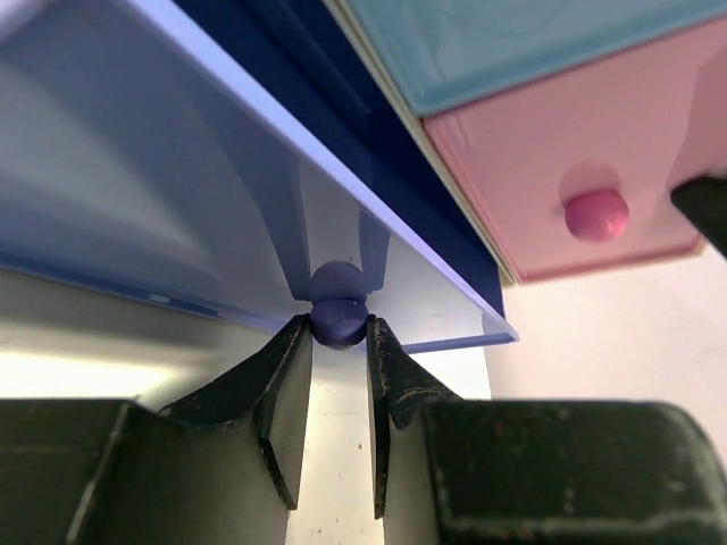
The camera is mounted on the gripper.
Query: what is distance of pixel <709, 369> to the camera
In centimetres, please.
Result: It's roughly 46.9 cm from the lens.
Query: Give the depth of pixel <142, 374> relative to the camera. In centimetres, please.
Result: It's about 11.8 cm away.
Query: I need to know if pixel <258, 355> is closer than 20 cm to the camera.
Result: yes
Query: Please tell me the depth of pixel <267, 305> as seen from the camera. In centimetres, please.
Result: Around 14.7 cm.
